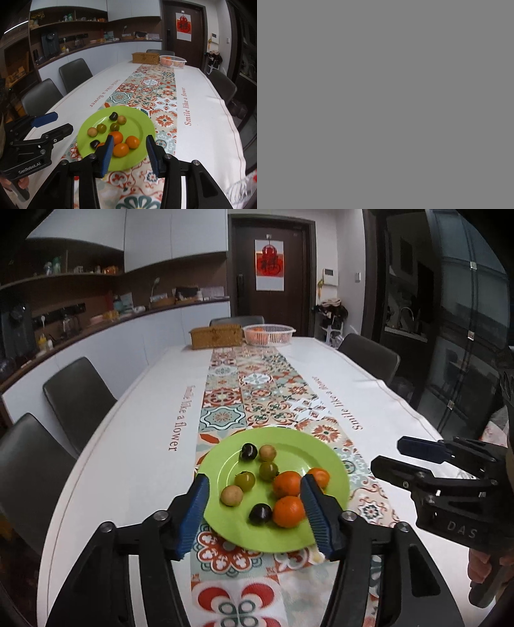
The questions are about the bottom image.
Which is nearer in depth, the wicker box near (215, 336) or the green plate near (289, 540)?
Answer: The green plate is closest.
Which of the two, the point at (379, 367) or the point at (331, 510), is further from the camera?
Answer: The point at (379, 367) is more distant.
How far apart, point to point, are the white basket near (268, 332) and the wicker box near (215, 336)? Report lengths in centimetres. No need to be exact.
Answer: ~25 centimeters
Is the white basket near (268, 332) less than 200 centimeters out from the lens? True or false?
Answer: true
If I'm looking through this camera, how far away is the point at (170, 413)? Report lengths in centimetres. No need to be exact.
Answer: Maybe 45 centimeters.
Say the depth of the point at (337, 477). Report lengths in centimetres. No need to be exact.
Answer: Looks like 27 centimeters.
